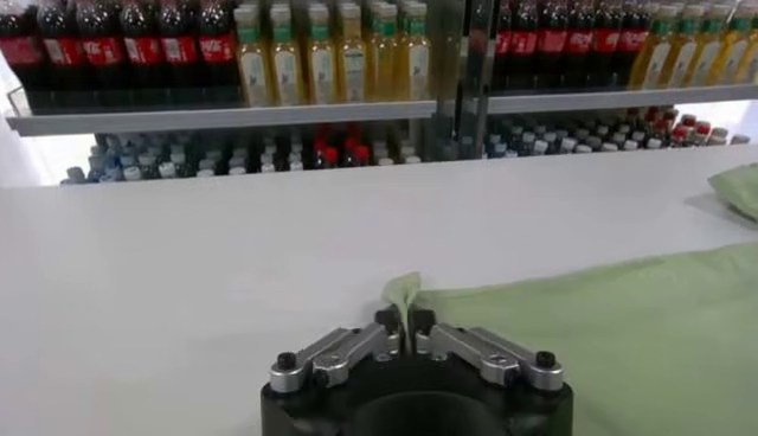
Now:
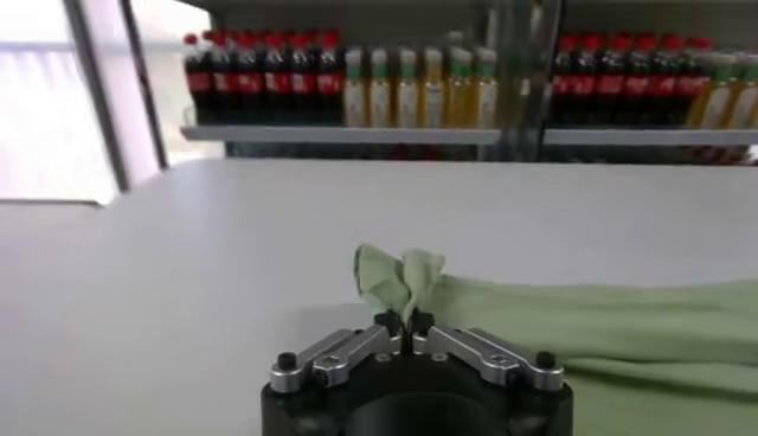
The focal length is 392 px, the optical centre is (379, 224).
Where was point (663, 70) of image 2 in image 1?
[608, 23]
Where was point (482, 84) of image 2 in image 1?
[411, 45]
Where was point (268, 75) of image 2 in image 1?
[127, 40]
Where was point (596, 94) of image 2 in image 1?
[539, 53]
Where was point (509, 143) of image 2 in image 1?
[447, 115]
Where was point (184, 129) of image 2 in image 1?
[13, 122]
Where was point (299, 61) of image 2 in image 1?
[169, 19]
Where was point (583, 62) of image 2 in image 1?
[524, 15]
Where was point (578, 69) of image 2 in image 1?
[519, 24]
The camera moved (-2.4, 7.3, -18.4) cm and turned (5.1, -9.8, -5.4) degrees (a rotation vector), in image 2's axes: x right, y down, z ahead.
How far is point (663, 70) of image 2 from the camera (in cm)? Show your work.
Same point in image 1: (608, 23)
Lens distortion: small
With the camera's turn undone = (608, 23) rotated by (-5.1, 9.8, 5.4) degrees = (715, 70)
Parallax in x = 715 - 663 = 52 px
Pixels from centre = 715 - 379 = 336 px
Depth = (focal length * move right - pixels from centre * move ahead) / parallax = (392 * (-2.4) - 336 * (-18.4)) / 52 = (-940.8 - (-6182.4)) / 52 = 5241.6 / 52 = 100.8 cm
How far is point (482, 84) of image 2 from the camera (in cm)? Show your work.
Same point in image 1: (411, 45)
Lens distortion: small
With the camera's turn undone = (411, 45) rotated by (-5.1, 9.8, 5.4) degrees = (493, 88)
Parallax in x = 493 - 482 = 11 px
Pixels from centre = 493 - 379 = 114 px
Depth = (focal length * move right - pixels from centre * move ahead) / parallax = (392 * (-2.4) - 114 * (-18.4)) / 11 = (-940.8 - (-2097.6)) / 11 = 1156.8 / 11 = 105.2 cm
